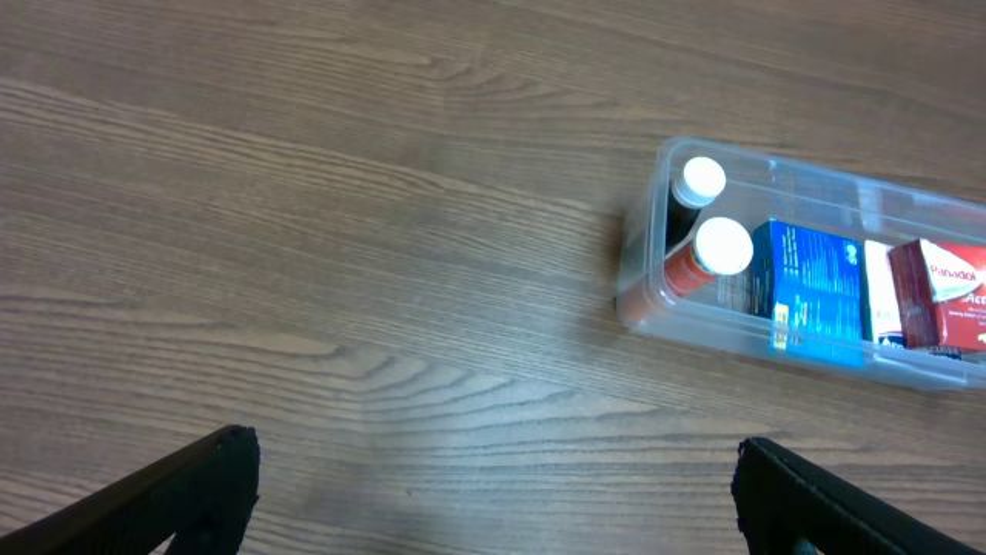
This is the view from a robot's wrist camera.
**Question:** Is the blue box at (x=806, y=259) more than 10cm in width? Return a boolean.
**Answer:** false

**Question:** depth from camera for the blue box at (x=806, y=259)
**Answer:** approximately 41.5cm

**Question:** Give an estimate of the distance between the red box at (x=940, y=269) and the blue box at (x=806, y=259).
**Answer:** approximately 9.2cm

